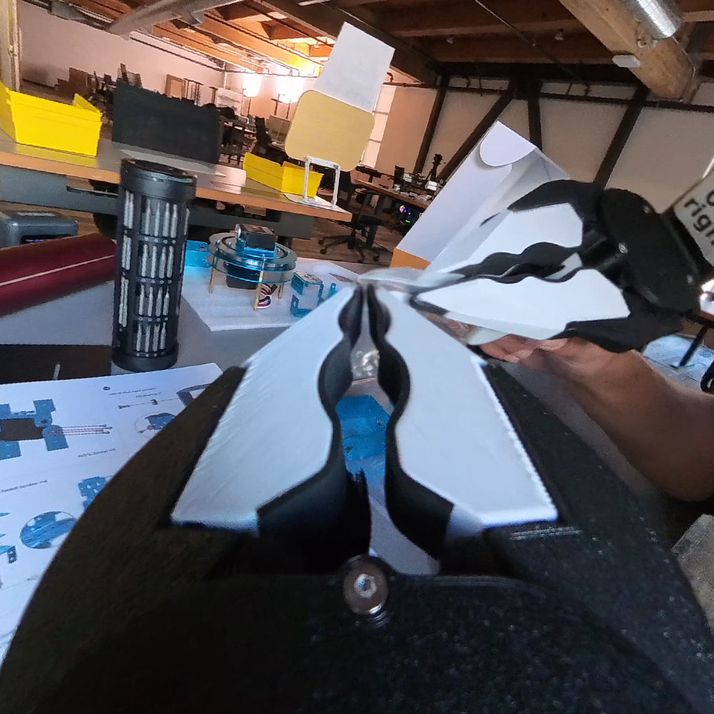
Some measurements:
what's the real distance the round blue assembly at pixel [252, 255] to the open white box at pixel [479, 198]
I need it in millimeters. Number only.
407
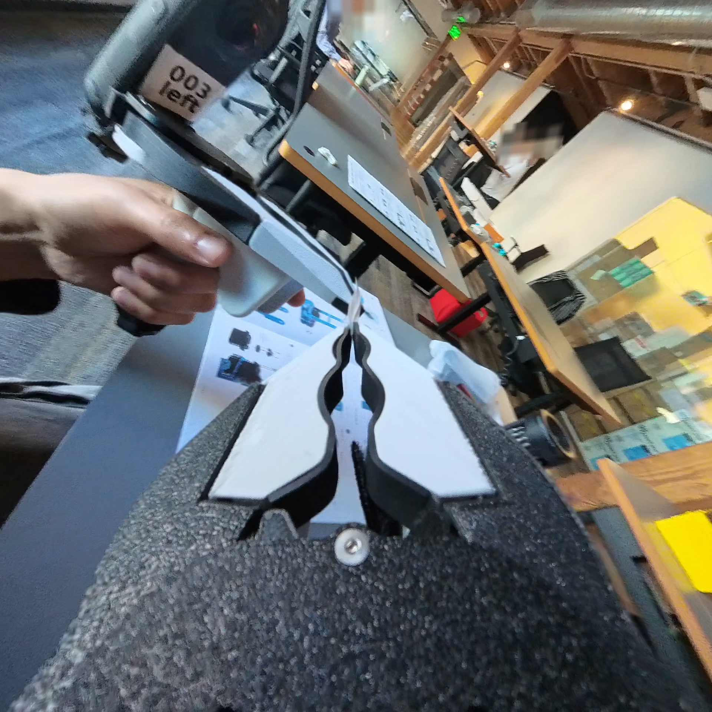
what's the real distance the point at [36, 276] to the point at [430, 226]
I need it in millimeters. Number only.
1298
